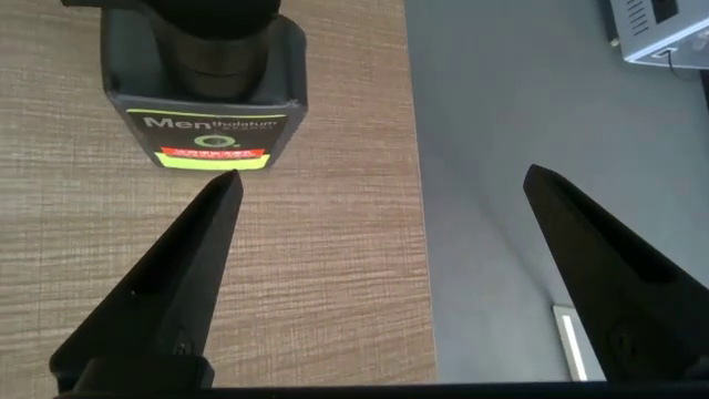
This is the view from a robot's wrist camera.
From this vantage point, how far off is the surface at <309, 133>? 24.0 cm.
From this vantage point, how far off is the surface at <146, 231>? 19.7 cm.
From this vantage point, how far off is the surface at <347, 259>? 23.5 cm.
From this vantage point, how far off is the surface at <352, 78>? 26.2 cm.
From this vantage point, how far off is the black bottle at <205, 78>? 11.7 cm.
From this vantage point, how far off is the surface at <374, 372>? 21.7 cm.
